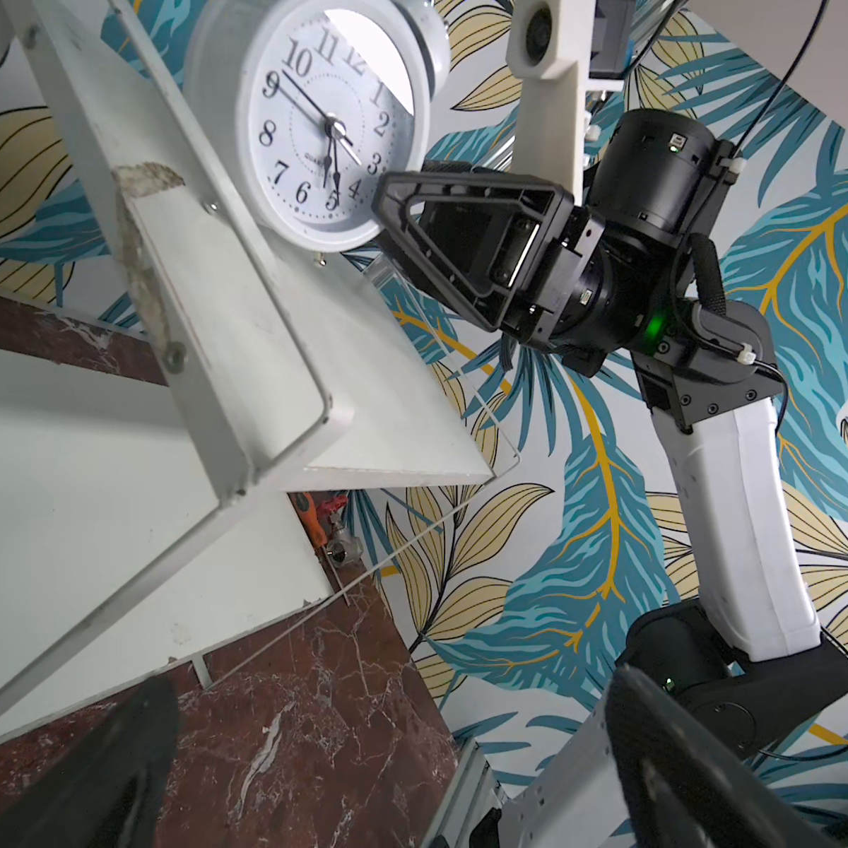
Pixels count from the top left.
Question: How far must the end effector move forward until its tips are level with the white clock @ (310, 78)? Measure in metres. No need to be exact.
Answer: ~0.13 m

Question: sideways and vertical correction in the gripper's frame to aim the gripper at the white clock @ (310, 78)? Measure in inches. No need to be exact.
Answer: 1 in left, 4 in up

